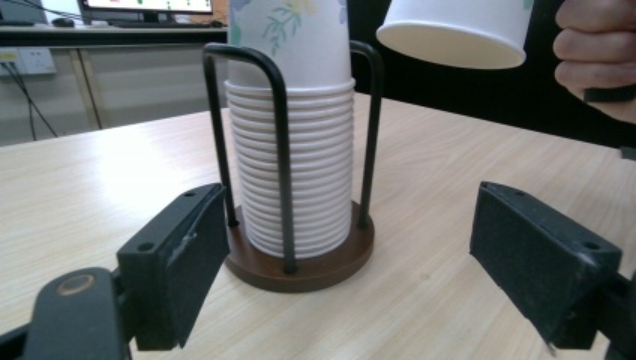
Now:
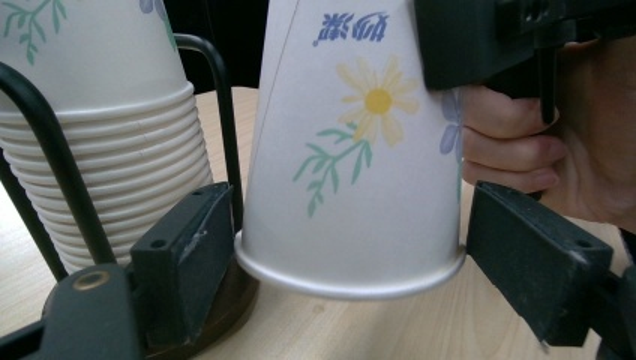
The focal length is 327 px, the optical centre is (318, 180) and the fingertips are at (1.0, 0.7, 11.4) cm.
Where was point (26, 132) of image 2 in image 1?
[257, 101]
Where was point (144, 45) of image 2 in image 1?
[336, 47]
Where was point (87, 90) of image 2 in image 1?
[301, 75]
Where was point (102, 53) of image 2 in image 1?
[314, 50]
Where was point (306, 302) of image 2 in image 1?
[415, 269]
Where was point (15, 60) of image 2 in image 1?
[264, 53]
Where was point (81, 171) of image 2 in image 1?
[289, 132]
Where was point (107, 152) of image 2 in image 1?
[304, 119]
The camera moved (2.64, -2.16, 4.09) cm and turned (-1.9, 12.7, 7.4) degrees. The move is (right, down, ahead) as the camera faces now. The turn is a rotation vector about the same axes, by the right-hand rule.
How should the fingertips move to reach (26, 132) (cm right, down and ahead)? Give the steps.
Same point in image 1: (257, 101)
Lens distortion: small
Corrected for the turn = (257, 101) rotated by (1.9, -12.7, -7.4) degrees = (165, 97)
Shift in x = 165 - 26 = 139 px
Pixels from centre = 165 - 318 = -153 px
Depth = (focal length * move right - pixels from centre * move ahead) / shift = (327 * 2.64 - (-153) * 4.09) / 139 = (863.28 - (-625.77)) / 139 = 1489.05 / 139 = 10.7 cm
Right of the camera = (x - centre x) * depth / focal length = (26 - 318) * 10.7 / 327 = -9.6 cm
Down from the camera = (y - centre y) * depth / focal length = (132 - 180) * 10.7 / 327 = -1.6 cm
Offset = (right, down, depth) - fingertips = (-9.6, -1.6, 10.7) - (1.0, 0.7, 11.4) = (-10.6, -2.3, -0.7) cm
Is that point where the fingertips would close? no
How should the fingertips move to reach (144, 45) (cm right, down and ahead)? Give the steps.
Same point in image 1: (336, 47)
Lens distortion: small
Corrected for the turn = (336, 47) rotated by (1.9, -12.7, -7.4) degrees = (244, 35)
Shift in x = 244 - 144 = 100 px
Pixels from centre = 244 - 318 = -74 px
Depth = (focal length * move right - pixels from centre * move ahead) / shift = (327 * 2.64 - (-74) * 4.09) / 100 = (863.28 - (-302.66)) / 100 = 1165.94 / 100 = 11.7 cm
Right of the camera = (x - centre x) * depth / focal length = (144 - 318) * 11.7 / 327 = -6.2 cm
Down from the camera = (y - centre y) * depth / focal length = (45 - 180) * 11.7 / 327 = -4.8 cm
Offset = (right, down, depth) - fingertips = (-6.2, -4.8, 11.7) - (1.0, 0.7, 11.4) = (-7.2, -5.5, 0.3) cm
Is that point where the fingertips would close? no
